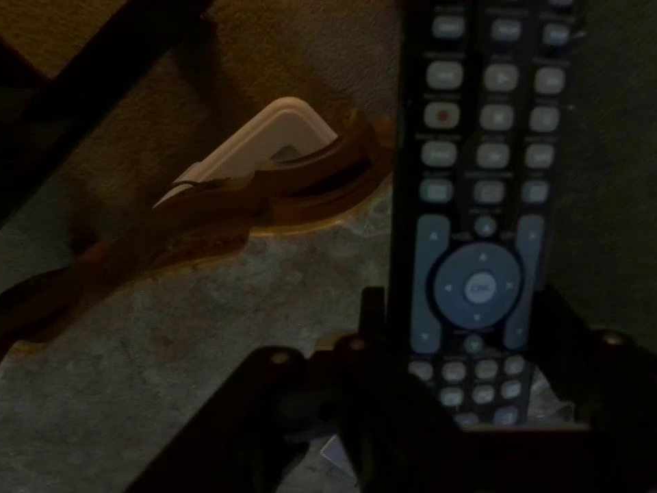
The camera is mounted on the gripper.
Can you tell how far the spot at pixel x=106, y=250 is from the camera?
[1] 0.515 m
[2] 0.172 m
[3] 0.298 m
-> [1]
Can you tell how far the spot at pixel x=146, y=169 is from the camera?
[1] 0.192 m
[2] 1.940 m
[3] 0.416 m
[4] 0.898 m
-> [4]
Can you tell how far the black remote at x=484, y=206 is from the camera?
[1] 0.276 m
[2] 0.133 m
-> [2]
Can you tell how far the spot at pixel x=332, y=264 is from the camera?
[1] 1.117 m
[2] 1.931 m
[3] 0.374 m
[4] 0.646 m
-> [3]
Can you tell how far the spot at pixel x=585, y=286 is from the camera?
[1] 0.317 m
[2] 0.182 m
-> [1]
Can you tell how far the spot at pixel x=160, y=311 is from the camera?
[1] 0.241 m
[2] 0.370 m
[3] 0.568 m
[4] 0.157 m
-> [2]
